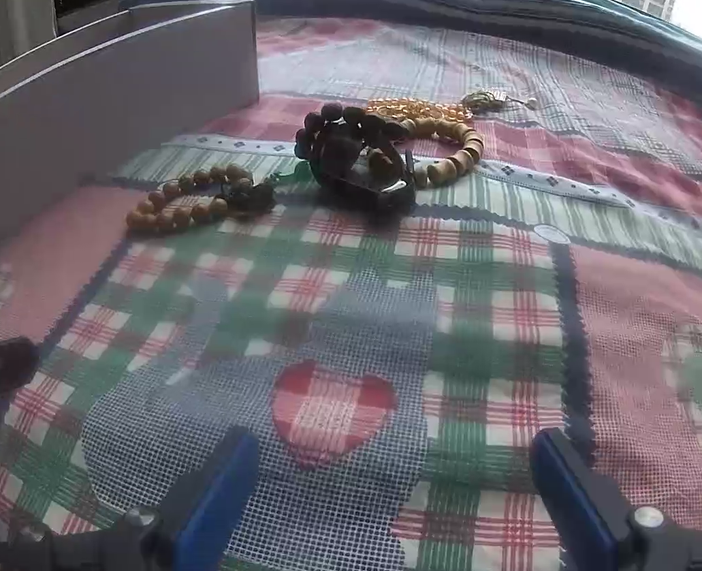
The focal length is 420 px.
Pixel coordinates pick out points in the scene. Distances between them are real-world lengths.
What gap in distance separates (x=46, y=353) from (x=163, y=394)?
0.078 metres

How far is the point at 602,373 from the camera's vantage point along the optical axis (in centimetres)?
15.7

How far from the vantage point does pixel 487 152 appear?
0.952ft

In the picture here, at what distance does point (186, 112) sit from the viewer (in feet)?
1.028

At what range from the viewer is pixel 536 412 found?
0.148 meters

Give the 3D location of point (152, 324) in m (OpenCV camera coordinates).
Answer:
(-0.095, 0.017, 0.183)

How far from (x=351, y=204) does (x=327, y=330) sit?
0.305ft

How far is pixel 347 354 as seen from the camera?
0.171m

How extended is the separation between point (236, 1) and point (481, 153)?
251 mm

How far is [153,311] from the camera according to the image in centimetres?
19.0

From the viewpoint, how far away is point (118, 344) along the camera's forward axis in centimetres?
17.4

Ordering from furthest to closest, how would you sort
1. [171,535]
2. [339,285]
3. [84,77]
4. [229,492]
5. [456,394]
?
[84,77], [339,285], [456,394], [229,492], [171,535]

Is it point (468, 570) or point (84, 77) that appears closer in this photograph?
point (468, 570)

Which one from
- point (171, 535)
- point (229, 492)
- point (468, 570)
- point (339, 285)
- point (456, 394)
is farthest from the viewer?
point (339, 285)

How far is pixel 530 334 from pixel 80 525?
20.1cm

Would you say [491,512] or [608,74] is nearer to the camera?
[491,512]

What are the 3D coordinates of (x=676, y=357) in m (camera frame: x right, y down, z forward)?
(0.163, 0.034, 0.162)

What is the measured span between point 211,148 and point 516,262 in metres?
0.234

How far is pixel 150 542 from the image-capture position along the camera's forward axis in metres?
0.062

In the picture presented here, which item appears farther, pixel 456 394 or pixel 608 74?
pixel 608 74

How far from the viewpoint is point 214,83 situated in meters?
0.317

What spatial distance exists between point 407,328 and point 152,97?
0.886ft

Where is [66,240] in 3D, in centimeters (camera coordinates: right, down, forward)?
(-18.9, -3.2, 22.9)
